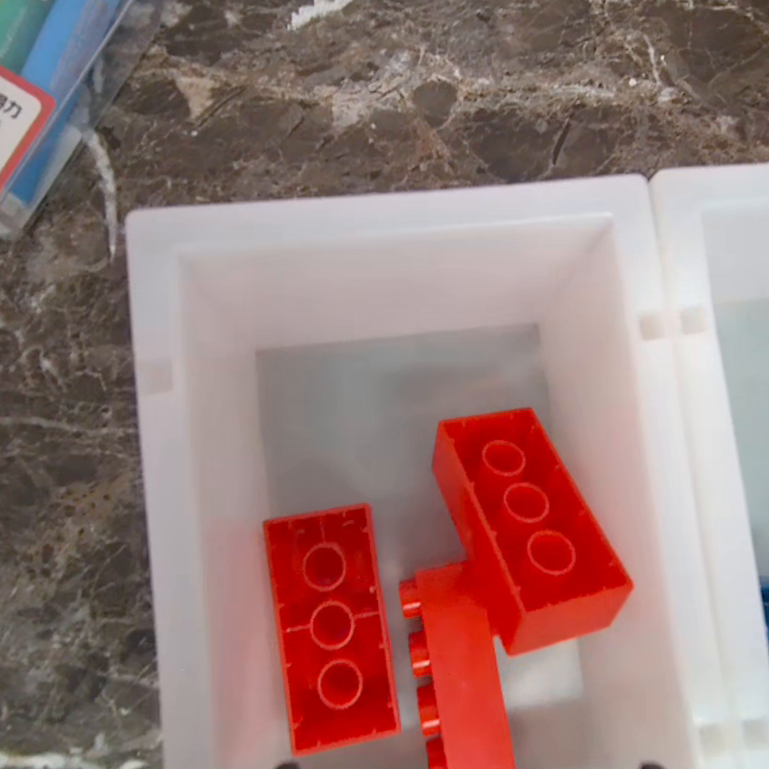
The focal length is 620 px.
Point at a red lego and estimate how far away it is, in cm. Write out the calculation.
Location: (338, 676)
Edge pixels: (280, 636), (384, 622)
Apparent size = √((384 - 280)² + (636 - 622)²) = 105 px
Physical size ≈ 3.1 cm
Depth = focal length × physical size / apparent size = 620 × 3.1 / 105 = 18.3 cm
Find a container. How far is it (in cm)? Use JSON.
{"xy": [333, 323], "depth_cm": 19.3}
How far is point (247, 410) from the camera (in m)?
0.188
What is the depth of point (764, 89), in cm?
24.3
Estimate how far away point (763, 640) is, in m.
0.139
